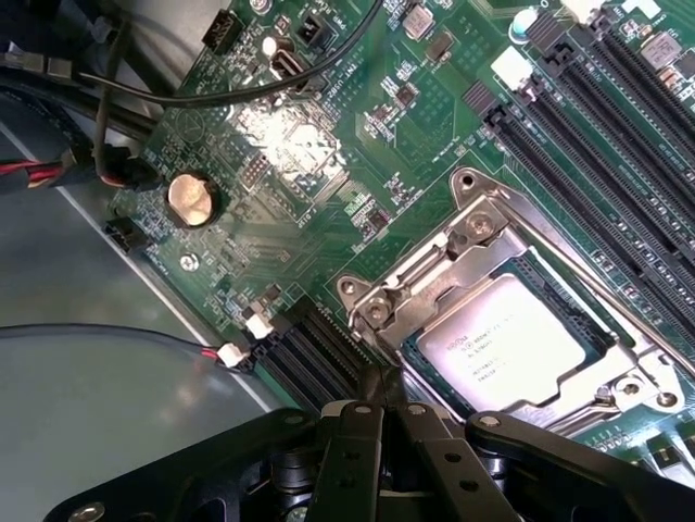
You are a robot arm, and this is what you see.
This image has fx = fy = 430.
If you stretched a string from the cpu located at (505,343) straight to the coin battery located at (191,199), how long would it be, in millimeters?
126 mm.
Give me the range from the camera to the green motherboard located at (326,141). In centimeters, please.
14.6 cm.
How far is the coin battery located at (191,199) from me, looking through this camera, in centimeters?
16.5 cm.
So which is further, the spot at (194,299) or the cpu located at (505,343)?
The spot at (194,299).
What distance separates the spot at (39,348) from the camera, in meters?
0.136 m.
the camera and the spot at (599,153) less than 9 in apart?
Yes.
